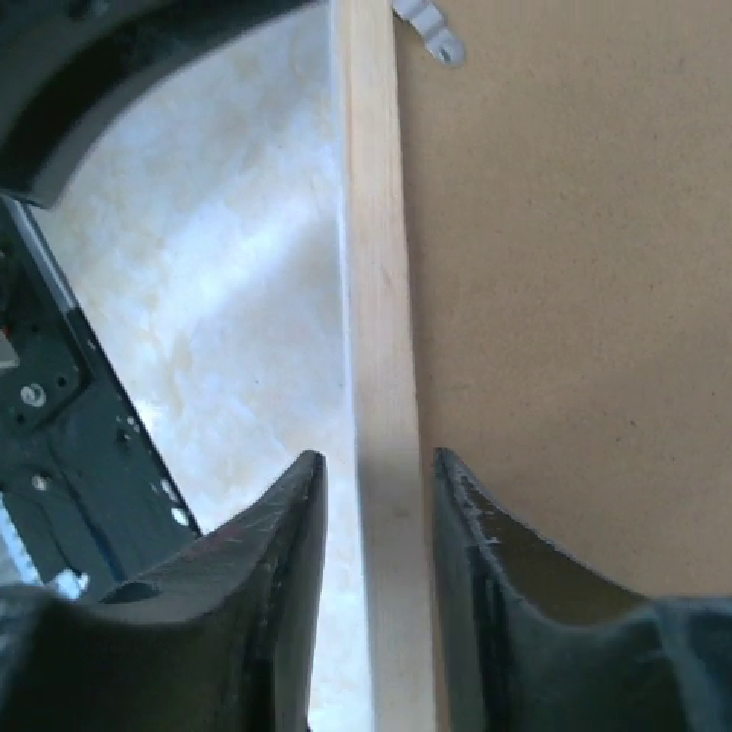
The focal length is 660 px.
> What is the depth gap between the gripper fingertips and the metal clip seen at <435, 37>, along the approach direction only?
116mm
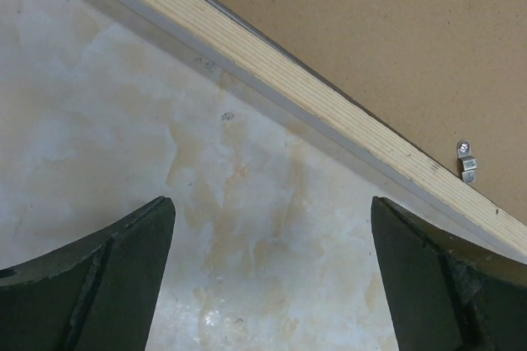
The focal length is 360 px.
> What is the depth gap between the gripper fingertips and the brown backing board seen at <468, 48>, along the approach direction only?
84mm
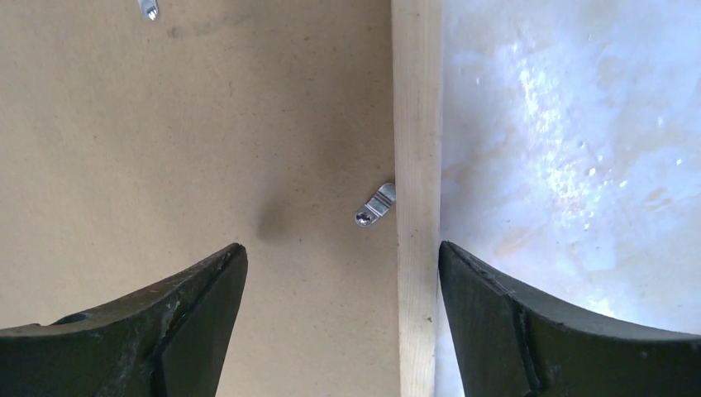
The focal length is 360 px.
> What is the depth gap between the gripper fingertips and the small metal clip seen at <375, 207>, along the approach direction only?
17mm
